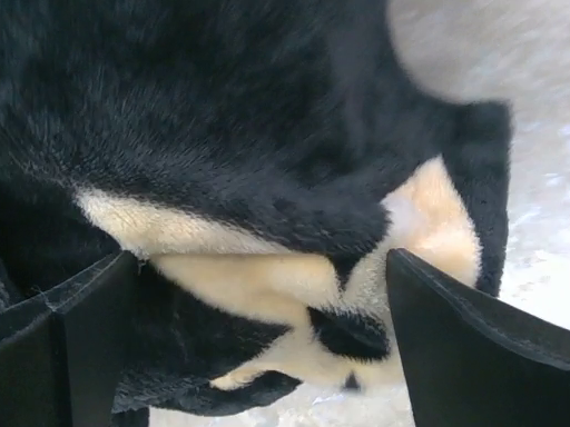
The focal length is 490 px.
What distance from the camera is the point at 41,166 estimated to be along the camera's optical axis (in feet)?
0.43

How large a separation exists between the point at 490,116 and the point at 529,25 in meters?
0.05

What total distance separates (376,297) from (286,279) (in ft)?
0.09

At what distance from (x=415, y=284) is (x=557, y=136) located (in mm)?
181

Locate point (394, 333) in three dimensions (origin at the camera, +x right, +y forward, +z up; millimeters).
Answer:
(32, 143, -35)

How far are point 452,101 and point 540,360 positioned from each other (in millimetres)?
217

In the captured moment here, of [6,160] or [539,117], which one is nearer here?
[6,160]

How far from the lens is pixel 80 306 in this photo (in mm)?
100

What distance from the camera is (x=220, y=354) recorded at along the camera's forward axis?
6.05 inches

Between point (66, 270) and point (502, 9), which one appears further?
point (502, 9)

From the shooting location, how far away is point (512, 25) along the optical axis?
0.25 metres

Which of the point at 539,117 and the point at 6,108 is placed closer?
the point at 6,108

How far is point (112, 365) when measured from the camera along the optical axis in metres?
0.12

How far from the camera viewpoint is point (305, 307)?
0.15 m

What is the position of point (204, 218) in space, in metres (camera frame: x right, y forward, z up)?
(-0.022, 0.133, -0.001)

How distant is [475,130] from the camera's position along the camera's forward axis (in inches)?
9.85

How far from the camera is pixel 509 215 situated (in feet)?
0.88
